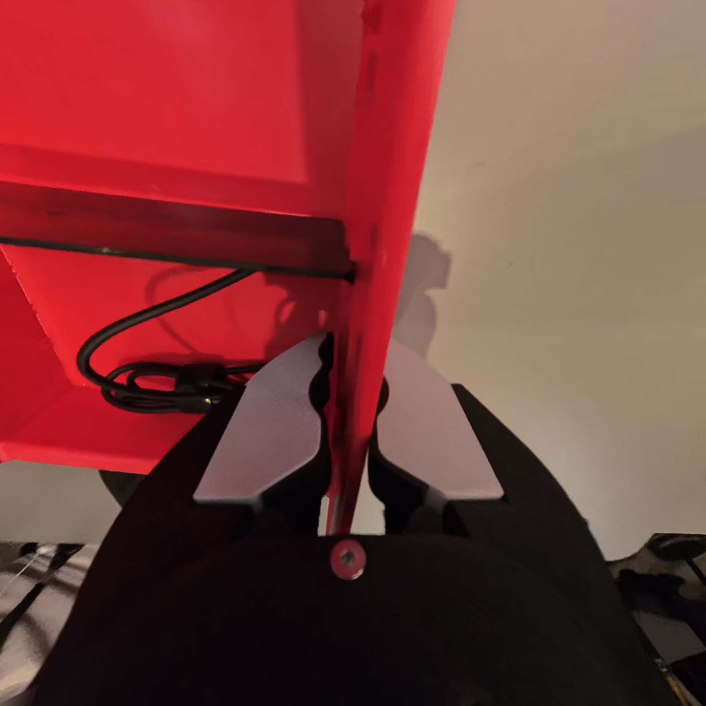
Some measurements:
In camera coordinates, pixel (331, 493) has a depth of 145 mm.
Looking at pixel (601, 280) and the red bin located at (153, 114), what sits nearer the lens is the red bin located at (153, 114).
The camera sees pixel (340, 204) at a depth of 137 mm.
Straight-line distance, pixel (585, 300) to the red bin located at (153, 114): 223 mm.
